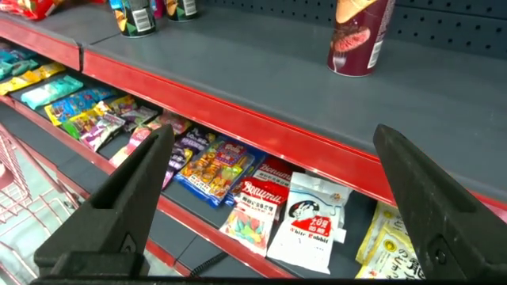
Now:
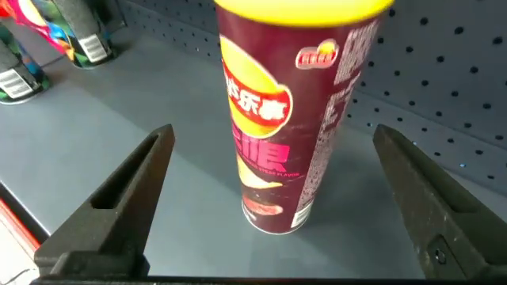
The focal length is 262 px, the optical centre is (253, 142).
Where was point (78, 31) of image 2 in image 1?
out of view
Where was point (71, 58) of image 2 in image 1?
[171, 13]
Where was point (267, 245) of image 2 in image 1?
[352, 80]
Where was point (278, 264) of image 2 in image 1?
[363, 86]
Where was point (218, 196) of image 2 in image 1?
[310, 65]
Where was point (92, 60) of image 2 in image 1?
[187, 14]
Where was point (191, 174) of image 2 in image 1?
[286, 58]
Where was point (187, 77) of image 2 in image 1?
[257, 24]
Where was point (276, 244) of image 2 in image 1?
[358, 80]
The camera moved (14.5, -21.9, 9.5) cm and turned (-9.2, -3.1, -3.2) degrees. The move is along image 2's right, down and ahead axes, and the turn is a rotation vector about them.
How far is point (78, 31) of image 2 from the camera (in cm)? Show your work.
Same point in image 1: out of view, so can't triangulate
Depth by eye ≈ 34.1 cm
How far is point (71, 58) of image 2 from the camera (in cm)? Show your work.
Same point in image 1: (171, 13)
Lens distortion: small
Corrected for the turn = (171, 13) rotated by (9.2, 3.1, 3.2) degrees = (188, -46)
Parallax in x = 188 - 71 = 117 px
Pixels from centre = 188 - 253 = -65 px
Depth = (focal length · move right - pixels from centre · move ahead) / parallax = (262 · 14.5 - (-65) · 9.5) / 117 = (3799 - (-617.5)) / 117 = 4416.5 / 117 = 37.7 cm
